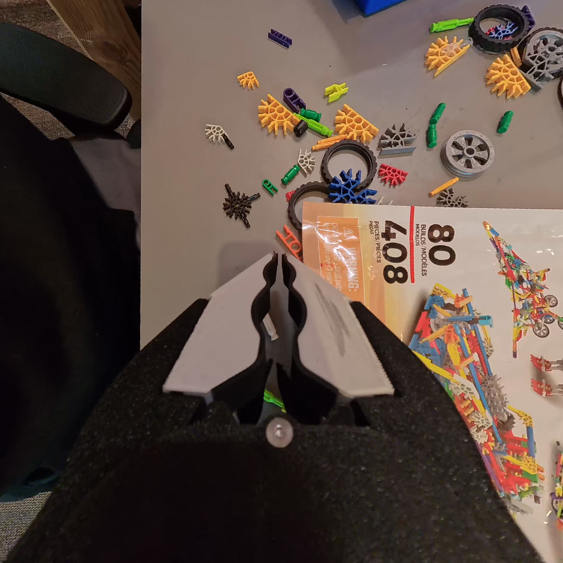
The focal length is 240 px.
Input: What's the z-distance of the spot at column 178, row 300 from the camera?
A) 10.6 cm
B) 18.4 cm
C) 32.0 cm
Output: B) 18.4 cm
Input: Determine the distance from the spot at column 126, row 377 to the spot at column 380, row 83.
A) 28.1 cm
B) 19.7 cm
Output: A) 28.1 cm
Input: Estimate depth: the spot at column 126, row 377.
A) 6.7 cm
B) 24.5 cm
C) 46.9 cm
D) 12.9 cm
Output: A) 6.7 cm
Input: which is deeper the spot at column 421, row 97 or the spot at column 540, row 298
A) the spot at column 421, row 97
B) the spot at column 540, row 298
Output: A) the spot at column 421, row 97
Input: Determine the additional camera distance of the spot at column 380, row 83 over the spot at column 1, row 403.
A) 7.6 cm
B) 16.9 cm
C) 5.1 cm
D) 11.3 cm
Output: C) 5.1 cm
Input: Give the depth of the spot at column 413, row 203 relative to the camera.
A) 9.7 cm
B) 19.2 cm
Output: B) 19.2 cm
